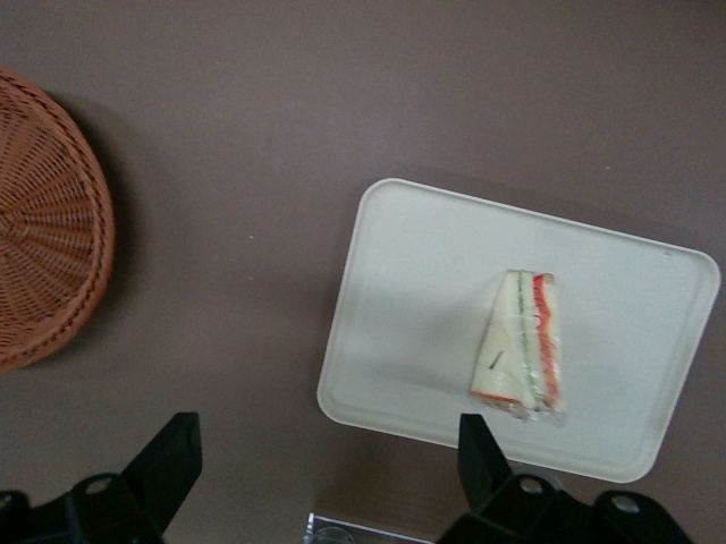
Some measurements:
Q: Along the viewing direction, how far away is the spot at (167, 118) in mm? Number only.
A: 439
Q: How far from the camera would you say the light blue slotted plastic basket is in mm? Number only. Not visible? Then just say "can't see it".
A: can't see it
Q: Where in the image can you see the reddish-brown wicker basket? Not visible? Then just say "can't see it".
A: (45, 227)
